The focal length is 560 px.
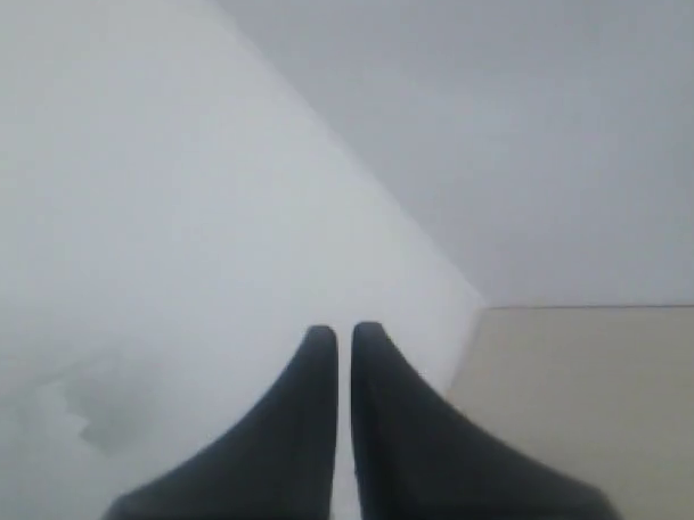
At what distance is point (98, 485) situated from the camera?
37.3 cm

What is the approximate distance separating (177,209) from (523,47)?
0.889ft

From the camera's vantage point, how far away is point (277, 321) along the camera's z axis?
0.478 m

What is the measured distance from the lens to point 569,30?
34.5 centimetres

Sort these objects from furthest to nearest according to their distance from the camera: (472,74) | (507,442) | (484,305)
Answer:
1. (484,305)
2. (507,442)
3. (472,74)

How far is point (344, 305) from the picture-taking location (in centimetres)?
53.1

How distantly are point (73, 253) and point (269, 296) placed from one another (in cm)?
15.7

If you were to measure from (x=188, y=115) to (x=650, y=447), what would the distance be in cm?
44.0

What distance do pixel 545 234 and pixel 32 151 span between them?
412 millimetres

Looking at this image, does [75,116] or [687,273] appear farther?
[687,273]

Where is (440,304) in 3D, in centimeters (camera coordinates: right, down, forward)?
(10.3, 4.9, 62.0)

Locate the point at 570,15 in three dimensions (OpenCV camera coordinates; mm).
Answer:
(135, -148, 337)

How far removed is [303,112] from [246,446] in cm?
47.0

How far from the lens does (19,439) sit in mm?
345

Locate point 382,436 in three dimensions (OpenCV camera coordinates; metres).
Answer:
(0.005, 0.023, 0.074)

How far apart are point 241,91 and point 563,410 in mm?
401

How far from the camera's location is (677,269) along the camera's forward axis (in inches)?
18.33

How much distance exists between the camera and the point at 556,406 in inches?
20.68

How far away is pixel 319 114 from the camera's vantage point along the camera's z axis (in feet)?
1.701

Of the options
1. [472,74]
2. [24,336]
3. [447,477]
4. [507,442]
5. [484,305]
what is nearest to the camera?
[447,477]

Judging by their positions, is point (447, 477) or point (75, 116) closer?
point (447, 477)

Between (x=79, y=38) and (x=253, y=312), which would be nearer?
(x=79, y=38)

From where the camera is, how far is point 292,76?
494 millimetres
